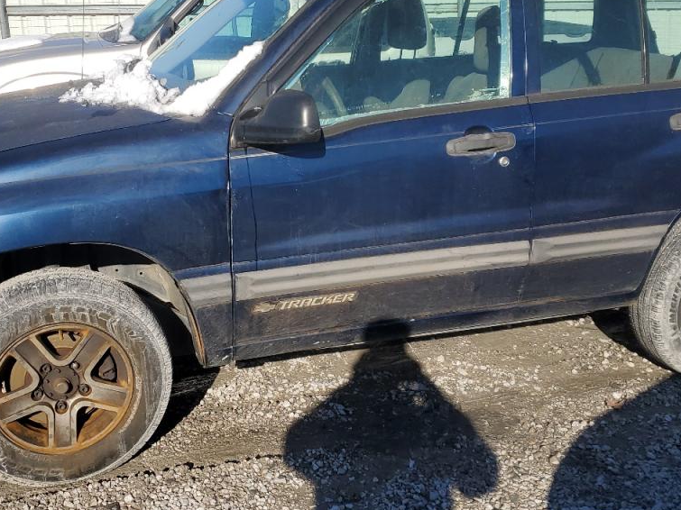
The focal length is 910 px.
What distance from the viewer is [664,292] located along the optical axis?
4261 mm

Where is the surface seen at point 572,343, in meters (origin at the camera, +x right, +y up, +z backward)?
(1.24, -0.48, -4.91)

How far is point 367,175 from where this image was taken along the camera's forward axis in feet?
11.6

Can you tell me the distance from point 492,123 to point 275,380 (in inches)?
64.7

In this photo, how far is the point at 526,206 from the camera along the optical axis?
3.84 meters

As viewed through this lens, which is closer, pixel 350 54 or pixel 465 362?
pixel 350 54

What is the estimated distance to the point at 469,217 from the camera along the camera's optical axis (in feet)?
12.3

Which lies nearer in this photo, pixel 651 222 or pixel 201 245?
pixel 201 245

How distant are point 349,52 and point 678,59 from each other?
1.61m

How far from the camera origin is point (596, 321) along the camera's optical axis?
5215mm

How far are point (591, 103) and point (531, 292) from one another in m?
0.86

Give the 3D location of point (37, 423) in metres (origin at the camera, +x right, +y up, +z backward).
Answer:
(-1.18, -0.66, -3.52)

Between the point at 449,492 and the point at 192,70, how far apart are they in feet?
6.95

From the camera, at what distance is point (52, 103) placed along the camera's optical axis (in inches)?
156

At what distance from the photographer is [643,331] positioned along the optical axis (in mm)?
4390

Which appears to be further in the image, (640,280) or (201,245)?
(640,280)

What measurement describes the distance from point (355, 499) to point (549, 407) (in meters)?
1.19

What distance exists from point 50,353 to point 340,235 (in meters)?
1.20

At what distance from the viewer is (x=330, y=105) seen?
3.58 m

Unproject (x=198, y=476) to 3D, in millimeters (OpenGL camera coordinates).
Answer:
(-565, -882, -3611)

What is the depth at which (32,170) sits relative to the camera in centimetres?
326
